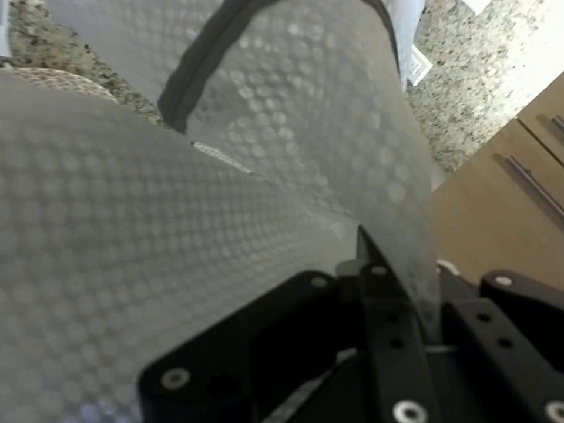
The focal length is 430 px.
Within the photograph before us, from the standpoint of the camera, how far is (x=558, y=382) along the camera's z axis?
0.07 m

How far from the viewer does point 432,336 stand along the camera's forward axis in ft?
0.37

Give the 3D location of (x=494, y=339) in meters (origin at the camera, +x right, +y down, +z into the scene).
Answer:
(0.045, 0.027, 0.088)

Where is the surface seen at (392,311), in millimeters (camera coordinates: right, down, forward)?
(26, 23, 99)

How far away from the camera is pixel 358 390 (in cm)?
8.3

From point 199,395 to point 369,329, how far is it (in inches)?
1.47

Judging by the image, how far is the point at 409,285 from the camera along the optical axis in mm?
120

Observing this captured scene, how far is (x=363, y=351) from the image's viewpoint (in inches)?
3.39

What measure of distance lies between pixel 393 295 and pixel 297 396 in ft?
0.12

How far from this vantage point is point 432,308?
110 mm

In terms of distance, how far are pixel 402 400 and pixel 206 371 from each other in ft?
0.13

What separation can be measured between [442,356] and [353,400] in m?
0.03

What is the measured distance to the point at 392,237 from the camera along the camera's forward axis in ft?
0.40

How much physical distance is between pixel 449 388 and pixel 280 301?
45 mm

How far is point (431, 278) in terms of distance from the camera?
119 mm

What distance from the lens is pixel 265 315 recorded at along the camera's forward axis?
0.347 ft

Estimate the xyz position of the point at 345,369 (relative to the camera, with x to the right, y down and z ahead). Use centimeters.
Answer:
(1.3, 3.3, 9.1)
